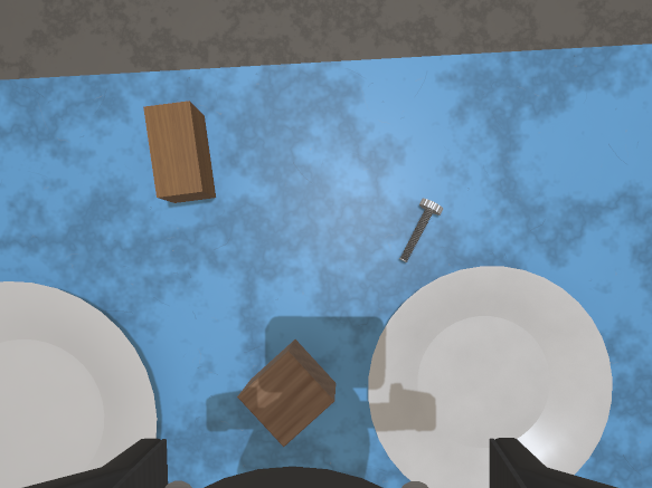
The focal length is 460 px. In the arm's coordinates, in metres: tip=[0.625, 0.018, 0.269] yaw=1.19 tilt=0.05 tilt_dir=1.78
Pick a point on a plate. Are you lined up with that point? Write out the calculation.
Plate: pixel (488, 380)
Going straight down, the gripper lands at: (339, 321)
Error right in the picture ~ 0.124 m
Error up in the picture ~ -0.051 m
Picture right, in the arm's axes = (cos(yaw), sin(yaw)) = (cos(1.19), sin(1.19)) = (0.372, 0.928)
Picture up, in the arm's axes = (-sin(yaw), cos(yaw)) = (-0.928, 0.372)
Move = error right * picture right + error up * picture up = 0.124 * (0.372, 0.928) + (-0.051) * (-0.928, 0.372) = (0.093, 0.096) m
Target = tip + move = (0.625, 0.018) + (0.093, 0.096) = (0.718, 0.114) m
Distance to move = sqrt(0.093**2 + 0.096**2) = 0.134 m
Lined up (within 0.02 m)? 0.134 >= 0.02, so no
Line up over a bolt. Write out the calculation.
Bolt: pixel (421, 226)
Going straight down, the gripper lands at: (339, 321)
Error right in the picture ~ 0.067 m
Error up in the picture ~ 0.078 m
Picture right, in the arm's axes = (cos(yaw), sin(yaw)) = (cos(1.19), sin(1.19)) = (0.372, 0.928)
Picture up, in the arm's axes = (-sin(yaw), cos(yaw)) = (-0.928, 0.372)
Move = error right * picture right + error up * picture up = 0.067 * (0.372, 0.928) + 0.078 * (-0.928, 0.372) = (-0.047, 0.091) m
Target = tip + move = (0.625, 0.018) + (-0.047, 0.091) = (0.578, 0.109) m
Distance to move = sqrt((-0.047)**2 + 0.091**2) = 0.102 m
Already lined up (within 0.02 m)? 0.102 >= 0.02, so no
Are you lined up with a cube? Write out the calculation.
Cube: pixel (289, 393)
Going straight down, the gripper lands at: (339, 321)
Error right in the picture ~ -0.037 m
Error up in the picture ~ -0.046 m
Picture right, in the arm's axes = (cos(yaw), sin(yaw)) = (cos(1.19), sin(1.19)) = (0.372, 0.928)
Picture up, in the arm's axes = (-sin(yaw), cos(yaw)) = (-0.928, 0.372)
Move = error right * picture right + error up * picture up = -0.037 * (0.372, 0.928) + (-0.046) * (-0.928, 0.372) = (0.029, -0.051) m
Target = tip + move = (0.625, 0.018) + (0.029, -0.051) = (0.654, -0.033) m
Distance to move = sqrt(0.029**2 + (-0.051)**2) = 0.059 m
Lined up (within 0.02 m)? 0.059 >= 0.02, so no
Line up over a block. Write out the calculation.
Block: pixel (179, 152)
Going straight down, the gripper lands at: (339, 321)
Error right in the picture ~ -0.118 m
Error up in the picture ~ 0.133 m
Picture right, in the arm's axes = (cos(yaw), sin(yaw)) = (cos(1.19), sin(1.19)) = (0.372, 0.928)
Picture up, in the arm's axes = (-sin(yaw), cos(yaw)) = (-0.928, 0.372)
Move = error right * picture right + error up * picture up = -0.118 * (0.372, 0.928) + 0.133 * (-0.928, 0.372) = (-0.167, -0.060) m
Target = tip + move = (0.625, 0.018) + (-0.167, -0.060) = (0.458, -0.042) m
Distance to move = sqrt((-0.167)**2 + (-0.060)**2) = 0.177 m
Already lined up (within 0.02 m)? 0.177 >= 0.02, so no
